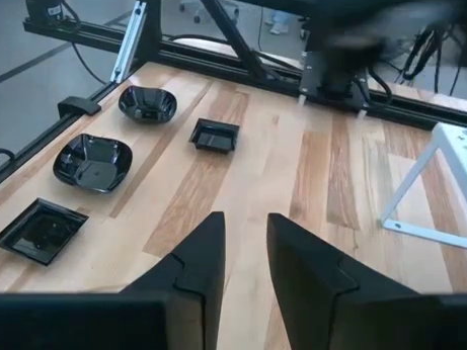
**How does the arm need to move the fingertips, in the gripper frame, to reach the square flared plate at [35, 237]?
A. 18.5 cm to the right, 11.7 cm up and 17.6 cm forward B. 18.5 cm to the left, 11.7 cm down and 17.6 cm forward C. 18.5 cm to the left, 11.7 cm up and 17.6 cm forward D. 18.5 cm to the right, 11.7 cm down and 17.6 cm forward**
B

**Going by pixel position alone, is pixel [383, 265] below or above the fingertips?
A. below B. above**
A

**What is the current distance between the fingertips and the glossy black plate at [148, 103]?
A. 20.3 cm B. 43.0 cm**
B

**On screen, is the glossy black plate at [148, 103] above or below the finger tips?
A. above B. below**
A

